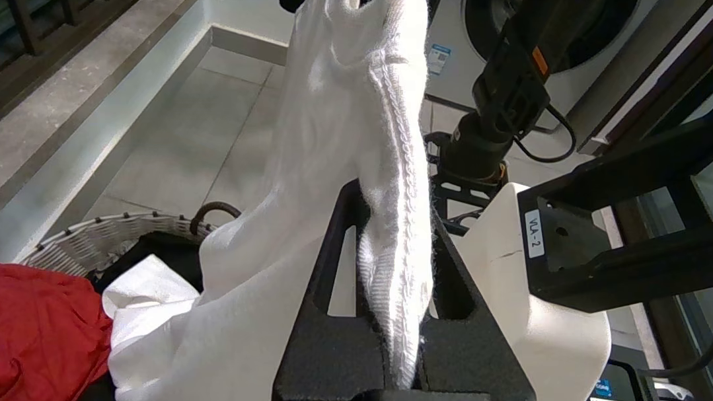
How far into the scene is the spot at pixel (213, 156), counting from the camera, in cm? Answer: About 115.6 centimetres.
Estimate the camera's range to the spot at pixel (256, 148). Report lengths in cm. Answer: About 121.2 centimetres.
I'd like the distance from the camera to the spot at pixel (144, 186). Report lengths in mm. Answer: About 1040 millimetres.
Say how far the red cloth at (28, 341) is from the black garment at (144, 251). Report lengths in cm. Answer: About 18.6 centimetres.
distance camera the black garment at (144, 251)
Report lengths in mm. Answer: About 626 millimetres.
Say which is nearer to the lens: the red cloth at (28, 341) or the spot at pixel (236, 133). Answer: The red cloth at (28, 341).
